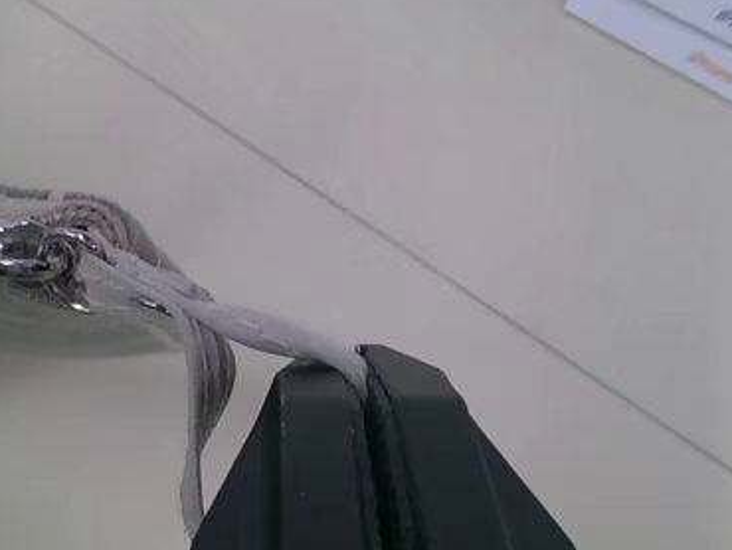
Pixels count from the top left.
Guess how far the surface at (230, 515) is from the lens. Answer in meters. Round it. 0.07
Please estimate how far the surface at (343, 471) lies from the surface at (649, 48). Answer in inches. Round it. 19
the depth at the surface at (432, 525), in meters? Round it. 0.06
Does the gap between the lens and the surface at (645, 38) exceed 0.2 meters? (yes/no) Yes.
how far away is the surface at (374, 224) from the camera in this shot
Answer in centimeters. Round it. 32
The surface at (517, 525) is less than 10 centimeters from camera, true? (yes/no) Yes.
